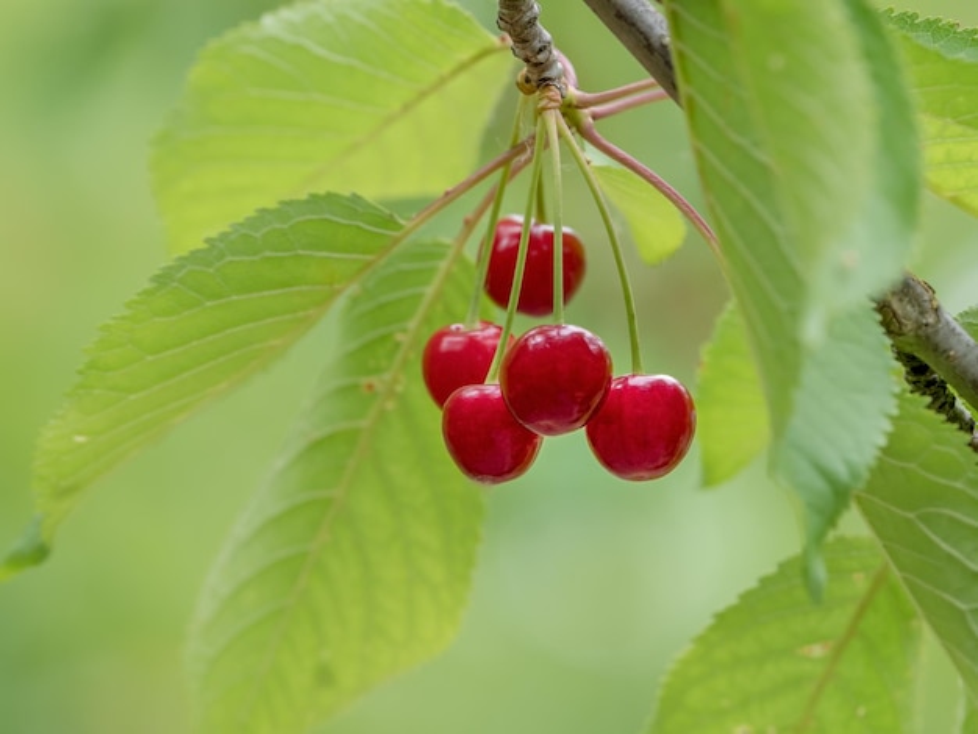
Quick one: depth of the green cherry stem located at (521, 249)?
38 cm
If you measured straight from the green cherry stem located at (521, 249) to the ripe cherry located at (642, 427) with a ruler, what would you get?
4 cm
Between point (977, 383) and the cluster of cherry located at (547, 378), what's the distance?
8 cm
Give the depth of the ripe cherry located at (642, 427) relative to the camera.
38 cm
i need the depth for the cluster of cherry located at (547, 378)
37 cm
Estimate how far from the lens the red cherry located at (555, 378) is.
37 cm
What is the distance between the red cherry located at (555, 378) and point (355, 100), measured point to point?
14 cm
How far away does point (355, 100) sit from the point where this was shot?
48 cm
